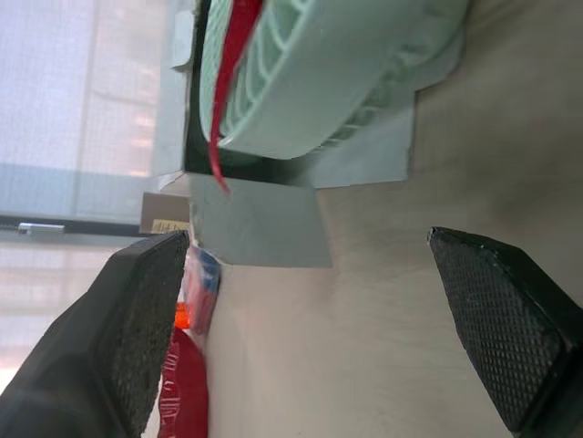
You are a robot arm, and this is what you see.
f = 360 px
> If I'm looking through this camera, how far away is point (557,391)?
Relative to the camera, point (557,391) sits at a depth of 0.060 metres.
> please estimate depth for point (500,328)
In this image, the depth of point (500,328) is roughly 0.072 metres.
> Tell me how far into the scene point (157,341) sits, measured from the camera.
The distance between the lens and point (157,341) is 0.075 metres.
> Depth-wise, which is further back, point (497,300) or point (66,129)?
From the camera's viewpoint, the farther of point (497,300) and point (66,129) is point (66,129).
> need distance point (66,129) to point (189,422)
The vector from point (66,129) to point (189,422) has a length of 0.750 metres.
